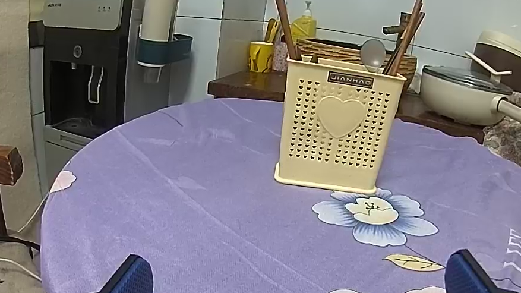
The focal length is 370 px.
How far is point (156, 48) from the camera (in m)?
0.860
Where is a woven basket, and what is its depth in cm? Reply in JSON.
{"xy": [325, 49], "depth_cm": 97.0}
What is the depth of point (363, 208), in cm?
42.1
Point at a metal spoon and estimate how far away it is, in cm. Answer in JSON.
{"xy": [372, 51], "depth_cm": 46.1}
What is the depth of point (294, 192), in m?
0.439
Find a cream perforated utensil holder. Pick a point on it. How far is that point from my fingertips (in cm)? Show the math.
Where the fingertips would meet: at (299, 245), depth ≈ 13.1 cm
Cream perforated utensil holder: at (338, 107), depth ≈ 42.3 cm
Forward = object depth - fingertip depth = 42.3 - 13.1 = 29.2 cm
Right of the fingertips ≈ 4.6 cm
Down from the fingertips ≈ -8.4 cm
Straight-line distance = √(forward² + right² + down²) = √(29.2² + 4.6² + (-8.4)²) = 30.7 cm
